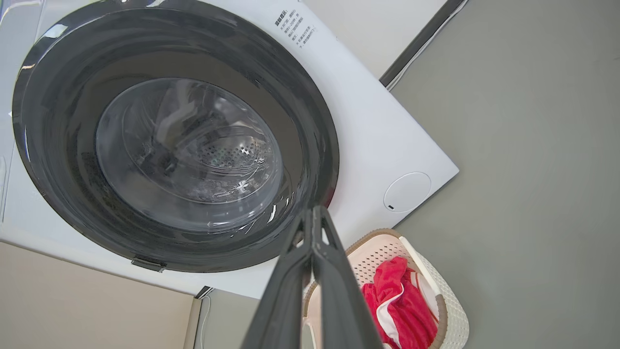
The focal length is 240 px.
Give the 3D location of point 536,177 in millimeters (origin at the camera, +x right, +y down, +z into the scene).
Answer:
(402, 4, 410)

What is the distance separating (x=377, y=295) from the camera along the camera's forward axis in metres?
0.459

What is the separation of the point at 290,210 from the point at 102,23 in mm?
384

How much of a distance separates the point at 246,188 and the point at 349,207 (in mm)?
219

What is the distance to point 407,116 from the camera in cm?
41.4

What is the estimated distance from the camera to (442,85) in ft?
2.267

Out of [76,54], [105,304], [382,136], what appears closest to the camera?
[76,54]

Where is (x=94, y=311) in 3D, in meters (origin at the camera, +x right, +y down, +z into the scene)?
(-0.932, 0.589, 0.965)

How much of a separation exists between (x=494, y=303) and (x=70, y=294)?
1.457 metres

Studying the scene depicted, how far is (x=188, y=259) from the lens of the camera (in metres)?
0.498

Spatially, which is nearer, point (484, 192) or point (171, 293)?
point (484, 192)

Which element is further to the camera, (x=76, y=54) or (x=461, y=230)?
(x=461, y=230)

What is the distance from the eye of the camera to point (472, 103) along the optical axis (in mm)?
589

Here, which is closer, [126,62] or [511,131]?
[126,62]

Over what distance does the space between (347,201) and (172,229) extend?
14.37 inches

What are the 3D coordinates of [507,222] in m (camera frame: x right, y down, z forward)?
(0.351, 0.085, 0.415)

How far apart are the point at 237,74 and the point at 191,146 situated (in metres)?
0.175

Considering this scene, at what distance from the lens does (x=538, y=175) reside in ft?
1.338

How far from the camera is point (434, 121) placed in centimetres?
66.0

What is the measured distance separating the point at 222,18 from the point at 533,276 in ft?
1.885

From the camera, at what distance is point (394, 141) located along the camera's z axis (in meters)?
0.438

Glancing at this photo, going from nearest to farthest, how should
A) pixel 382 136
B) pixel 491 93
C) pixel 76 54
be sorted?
1. pixel 76 54
2. pixel 382 136
3. pixel 491 93

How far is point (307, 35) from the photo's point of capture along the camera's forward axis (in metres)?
0.328
